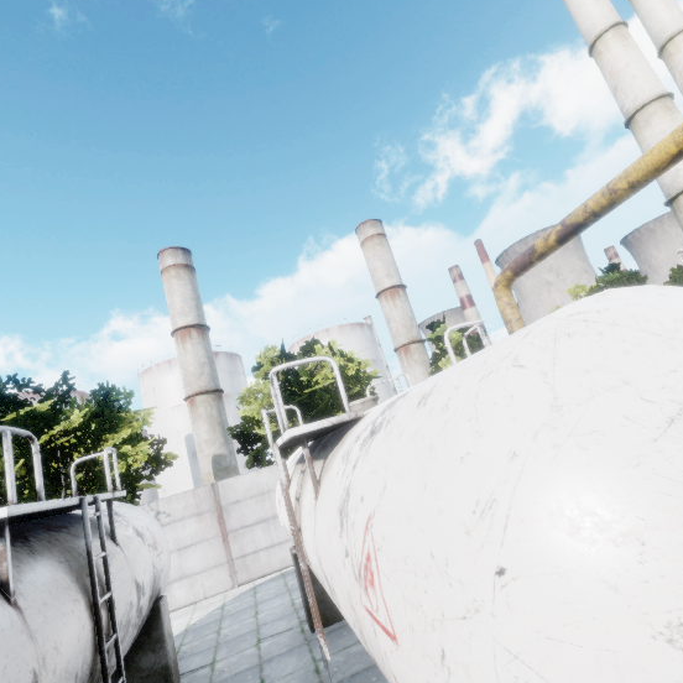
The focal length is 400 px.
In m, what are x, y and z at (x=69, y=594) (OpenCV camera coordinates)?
(-3.18, 2.97, 4.62)

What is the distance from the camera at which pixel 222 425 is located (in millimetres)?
59457

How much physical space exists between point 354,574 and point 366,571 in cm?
37

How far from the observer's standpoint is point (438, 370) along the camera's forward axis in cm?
2188

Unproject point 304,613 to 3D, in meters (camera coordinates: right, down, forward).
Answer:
(-0.85, 6.37, 9.16)

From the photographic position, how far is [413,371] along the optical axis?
224ft

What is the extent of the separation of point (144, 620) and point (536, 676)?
8.67 m

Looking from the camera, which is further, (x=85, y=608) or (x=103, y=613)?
(x=103, y=613)

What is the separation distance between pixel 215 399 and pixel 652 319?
62743 mm

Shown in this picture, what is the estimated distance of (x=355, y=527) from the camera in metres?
2.95

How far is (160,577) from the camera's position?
8449 millimetres

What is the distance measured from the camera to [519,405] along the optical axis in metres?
1.73

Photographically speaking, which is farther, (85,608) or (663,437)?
(85,608)

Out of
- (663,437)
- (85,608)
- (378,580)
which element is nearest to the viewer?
(663,437)

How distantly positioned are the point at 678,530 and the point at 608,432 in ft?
1.16

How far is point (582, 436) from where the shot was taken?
1.49 meters

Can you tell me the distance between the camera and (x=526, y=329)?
228 cm

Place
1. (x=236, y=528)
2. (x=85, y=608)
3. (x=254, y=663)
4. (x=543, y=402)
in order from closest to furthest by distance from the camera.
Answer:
(x=543, y=402) → (x=85, y=608) → (x=254, y=663) → (x=236, y=528)

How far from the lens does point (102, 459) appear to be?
15.4 metres

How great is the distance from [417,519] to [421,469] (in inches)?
10.1

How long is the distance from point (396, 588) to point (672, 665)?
4.08 ft

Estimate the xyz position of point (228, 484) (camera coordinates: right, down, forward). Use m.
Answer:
(-4.33, 5.49, 15.09)

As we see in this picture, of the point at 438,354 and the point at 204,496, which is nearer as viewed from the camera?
the point at 204,496
